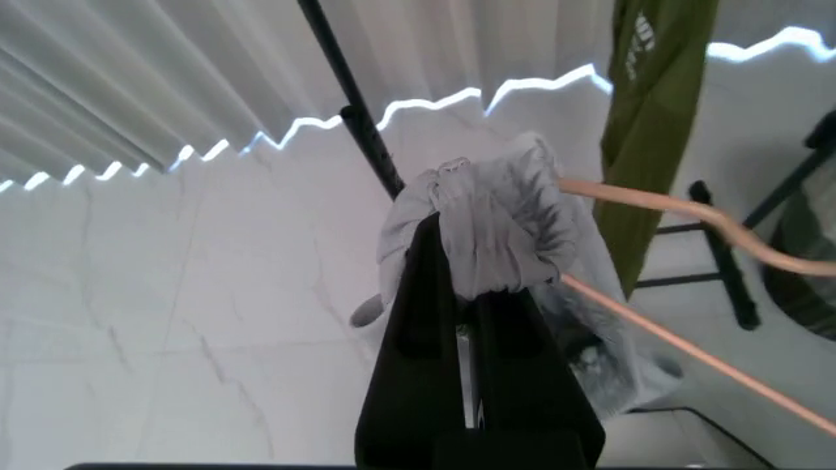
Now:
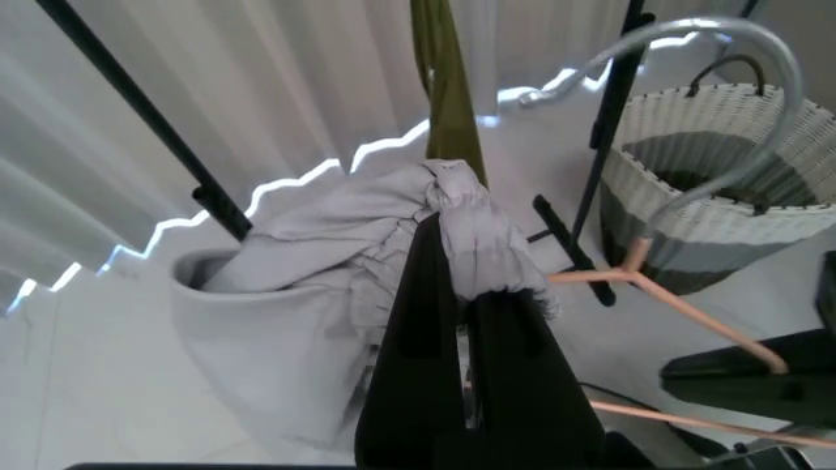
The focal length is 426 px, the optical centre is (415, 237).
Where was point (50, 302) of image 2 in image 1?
[201, 169]
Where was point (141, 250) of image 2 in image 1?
[278, 140]
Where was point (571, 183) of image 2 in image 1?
[747, 176]
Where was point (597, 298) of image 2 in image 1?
[735, 317]
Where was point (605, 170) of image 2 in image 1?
[814, 177]
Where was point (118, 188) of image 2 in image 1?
[269, 78]
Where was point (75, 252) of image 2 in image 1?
[225, 130]
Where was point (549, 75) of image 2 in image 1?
[766, 32]
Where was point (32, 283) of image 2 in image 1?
[190, 150]
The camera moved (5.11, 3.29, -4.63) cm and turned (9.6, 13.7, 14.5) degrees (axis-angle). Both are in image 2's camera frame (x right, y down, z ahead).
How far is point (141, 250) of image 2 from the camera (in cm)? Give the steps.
Same point in image 1: (278, 140)
Lens distortion: small
Without the rotation = (278, 140) rotated by (-9.6, -13.7, -14.5) degrees = (145, 260)
Parallax in y = 260 - 250 = 10 px
Pixels from centre = 260 - 237 = 23 px
Depth = (focal length * move down - pixels from centre * move ahead) / parallax = (426 * 3.29 - 23 * (-4.63)) / 10 = (1401.54 - (-106.49)) / 10 = 1508.03 / 10 = 150.8 cm
